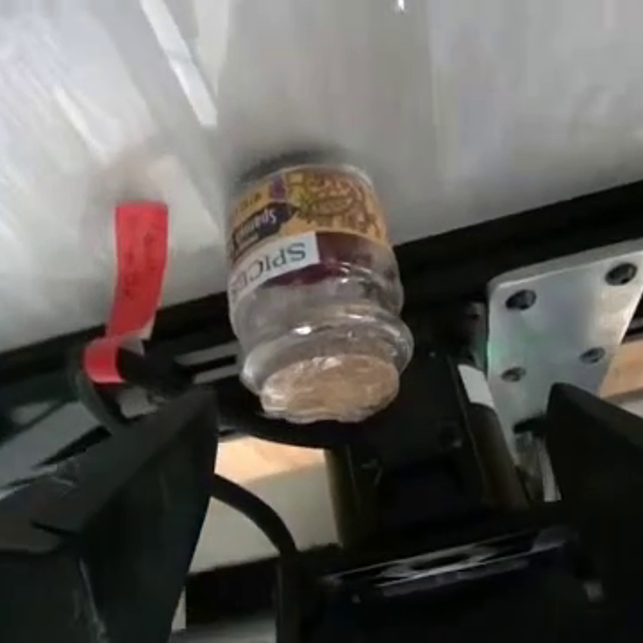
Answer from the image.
Q1. After a quarter turn clockwise, is the red tag at (129, 284) below or above the round tan-topped spice jar?
A1. above

Q2. If the next step is grabbing the red tag at (129, 284), which way, right or left in the camera image, should the gripper head?
A2. left

